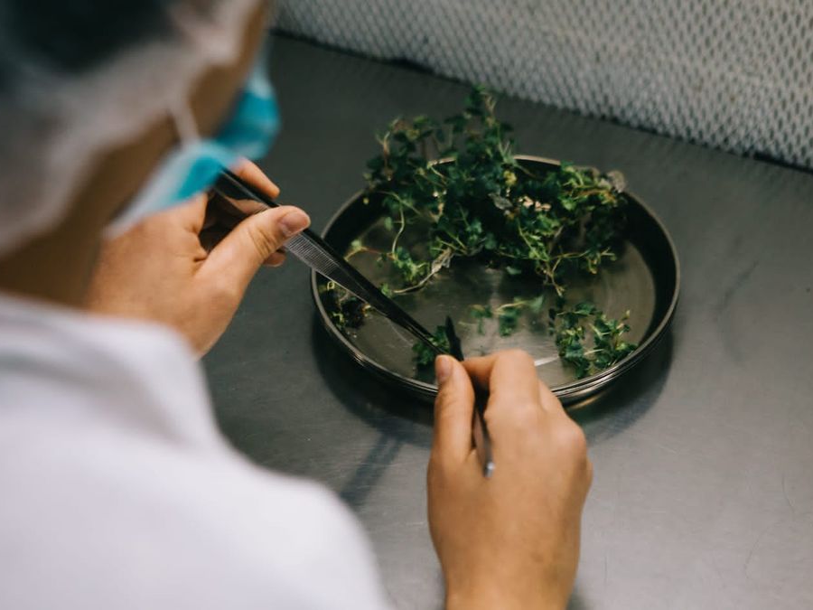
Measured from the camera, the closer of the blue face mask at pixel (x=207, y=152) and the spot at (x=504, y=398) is the blue face mask at pixel (x=207, y=152).
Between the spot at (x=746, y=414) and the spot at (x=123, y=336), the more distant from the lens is the spot at (x=746, y=414).
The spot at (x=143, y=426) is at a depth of 463 mm.
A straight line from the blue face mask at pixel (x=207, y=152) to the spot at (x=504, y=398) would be 219 mm long.
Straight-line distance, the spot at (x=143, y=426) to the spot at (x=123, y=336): 36 mm.
